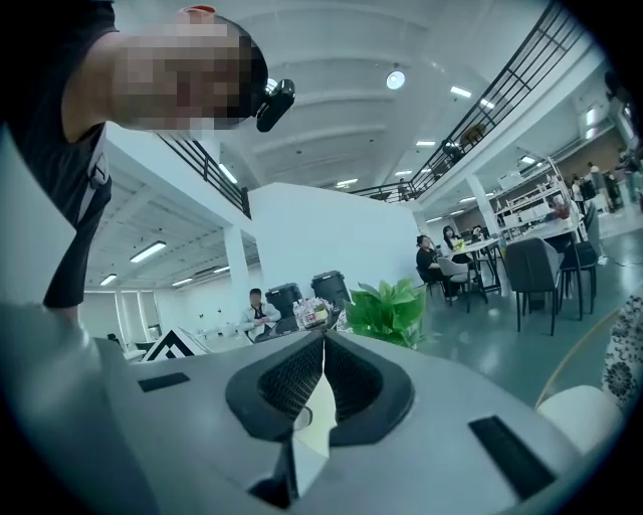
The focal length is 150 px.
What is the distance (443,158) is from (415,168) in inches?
168.19

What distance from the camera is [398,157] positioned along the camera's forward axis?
5.567 m

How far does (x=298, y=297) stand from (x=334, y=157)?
6.531 m

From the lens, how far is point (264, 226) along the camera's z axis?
3.357 meters

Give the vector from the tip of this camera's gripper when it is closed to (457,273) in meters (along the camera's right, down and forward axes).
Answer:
(1.739, 0.159, 1.457)

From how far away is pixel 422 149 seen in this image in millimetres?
5891

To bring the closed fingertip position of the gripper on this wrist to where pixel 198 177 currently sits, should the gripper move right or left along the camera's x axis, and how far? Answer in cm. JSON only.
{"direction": "left", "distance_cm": 179.4}

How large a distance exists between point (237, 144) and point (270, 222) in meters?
2.732

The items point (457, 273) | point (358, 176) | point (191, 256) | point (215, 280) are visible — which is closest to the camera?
point (457, 273)

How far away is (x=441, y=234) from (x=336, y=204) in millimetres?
7777

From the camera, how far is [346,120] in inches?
179.96

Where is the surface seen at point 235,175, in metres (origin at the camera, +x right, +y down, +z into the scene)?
(-3.570, -3.336, 5.336)

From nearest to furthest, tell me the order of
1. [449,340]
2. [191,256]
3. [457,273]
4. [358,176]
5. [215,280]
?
[449,340] → [457,273] → [191,256] → [215,280] → [358,176]

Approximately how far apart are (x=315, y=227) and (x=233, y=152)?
333.9cm

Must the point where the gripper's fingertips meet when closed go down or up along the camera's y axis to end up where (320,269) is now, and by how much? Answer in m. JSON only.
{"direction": "down", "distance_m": 0.217}

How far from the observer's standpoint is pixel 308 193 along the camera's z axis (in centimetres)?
350.2

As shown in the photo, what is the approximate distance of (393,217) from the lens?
140.68 inches

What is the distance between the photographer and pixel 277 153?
207.61 inches

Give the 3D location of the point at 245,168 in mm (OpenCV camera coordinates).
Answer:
(-2501, -2873, 4251)

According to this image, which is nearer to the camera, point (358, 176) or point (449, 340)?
point (449, 340)

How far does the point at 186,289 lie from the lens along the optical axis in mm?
5323

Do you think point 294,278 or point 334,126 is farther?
point 334,126

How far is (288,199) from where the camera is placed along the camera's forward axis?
3467 millimetres

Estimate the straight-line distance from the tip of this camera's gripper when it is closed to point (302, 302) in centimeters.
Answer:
126.6

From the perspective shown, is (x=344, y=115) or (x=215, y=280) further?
(x=215, y=280)

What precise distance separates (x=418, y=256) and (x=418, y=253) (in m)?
0.058

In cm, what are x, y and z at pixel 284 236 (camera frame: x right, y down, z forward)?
(-83.7, -43.8, 331.9)
